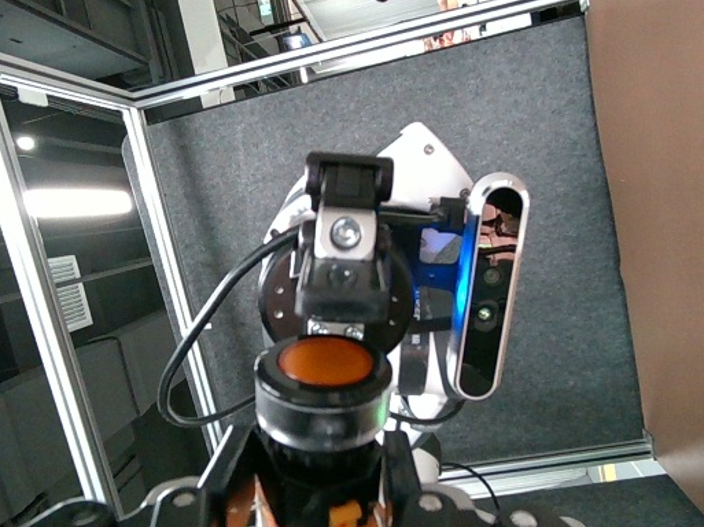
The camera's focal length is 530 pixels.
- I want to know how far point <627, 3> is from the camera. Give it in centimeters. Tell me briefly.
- From where the picture was taken, point <627, 3> is about 102.7 cm away.
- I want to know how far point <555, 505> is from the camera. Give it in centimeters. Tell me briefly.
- From where the picture was taken, point <555, 505> is about 134.5 cm away.
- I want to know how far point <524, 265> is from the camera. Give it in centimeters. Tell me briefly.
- From where the picture was taken, point <524, 265> is about 140.9 cm away.
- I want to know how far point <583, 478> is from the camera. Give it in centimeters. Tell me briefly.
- From where the picture was taken, point <583, 478> is about 138.7 cm away.
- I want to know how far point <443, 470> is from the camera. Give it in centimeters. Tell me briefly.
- From where the picture was taken, point <443, 470> is about 143.9 cm away.
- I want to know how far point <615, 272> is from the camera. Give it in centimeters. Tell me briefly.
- From where the picture was taken, point <615, 272> is about 137.1 cm away.
